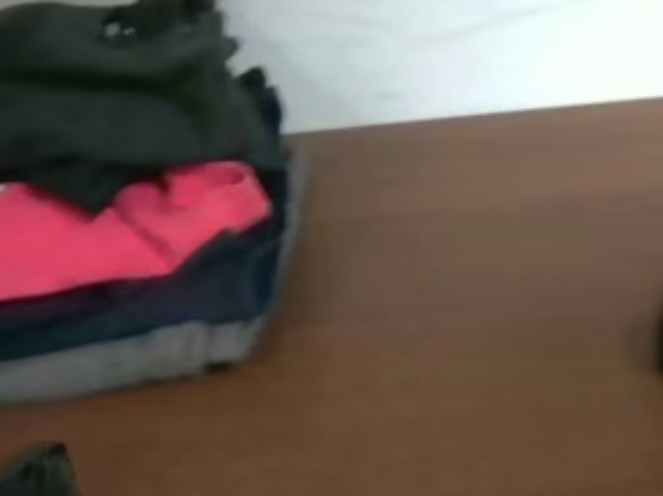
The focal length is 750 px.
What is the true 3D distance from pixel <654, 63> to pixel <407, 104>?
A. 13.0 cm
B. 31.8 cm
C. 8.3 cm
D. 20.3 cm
D.

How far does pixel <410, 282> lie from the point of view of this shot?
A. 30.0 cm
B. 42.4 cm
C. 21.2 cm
B.

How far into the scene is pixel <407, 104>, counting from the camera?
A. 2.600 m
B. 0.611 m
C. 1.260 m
B.

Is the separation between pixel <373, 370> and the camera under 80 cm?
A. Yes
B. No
A.

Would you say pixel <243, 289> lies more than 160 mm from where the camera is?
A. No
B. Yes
B.

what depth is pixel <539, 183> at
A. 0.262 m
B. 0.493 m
B.

